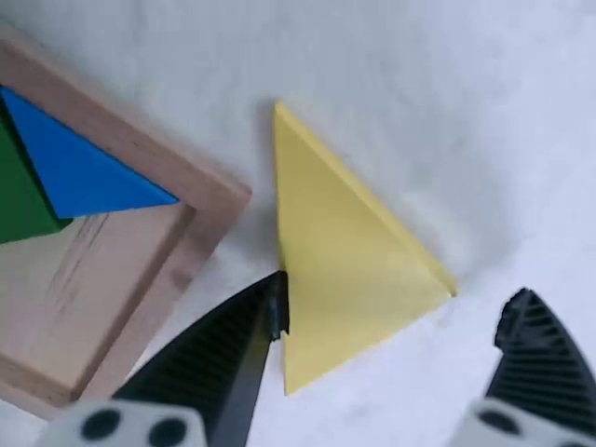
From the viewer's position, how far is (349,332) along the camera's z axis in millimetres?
126

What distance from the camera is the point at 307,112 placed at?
4.06 inches

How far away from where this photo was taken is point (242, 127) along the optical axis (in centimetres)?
10.5

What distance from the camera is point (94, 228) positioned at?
12.0 centimetres

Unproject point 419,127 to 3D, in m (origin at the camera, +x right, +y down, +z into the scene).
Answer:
(0.027, -0.024, 0.104)

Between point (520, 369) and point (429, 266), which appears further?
point (429, 266)

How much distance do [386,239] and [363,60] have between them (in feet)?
0.147

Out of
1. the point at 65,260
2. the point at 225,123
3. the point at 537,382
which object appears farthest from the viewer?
the point at 65,260

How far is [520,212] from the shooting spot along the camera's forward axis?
0.112 metres

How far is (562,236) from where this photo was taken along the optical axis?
0.377 ft

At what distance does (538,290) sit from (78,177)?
130 millimetres

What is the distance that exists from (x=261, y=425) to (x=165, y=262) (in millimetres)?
75

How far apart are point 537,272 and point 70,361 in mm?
152

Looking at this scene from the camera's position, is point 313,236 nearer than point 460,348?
Yes

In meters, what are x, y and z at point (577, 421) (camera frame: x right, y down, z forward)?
(0.048, 0.035, 0.074)

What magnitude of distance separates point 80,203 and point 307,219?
0.193 feet

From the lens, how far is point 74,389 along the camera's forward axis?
0.149m

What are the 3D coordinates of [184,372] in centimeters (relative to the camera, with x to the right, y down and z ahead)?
(-2.5, 3.1, 8.7)

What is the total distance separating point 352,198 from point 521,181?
0.044 meters

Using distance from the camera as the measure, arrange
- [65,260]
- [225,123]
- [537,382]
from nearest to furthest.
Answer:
[537,382] < [225,123] < [65,260]

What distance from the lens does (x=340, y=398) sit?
14.7 centimetres

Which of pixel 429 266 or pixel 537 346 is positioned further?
pixel 429 266

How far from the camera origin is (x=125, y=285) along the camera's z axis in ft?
0.421
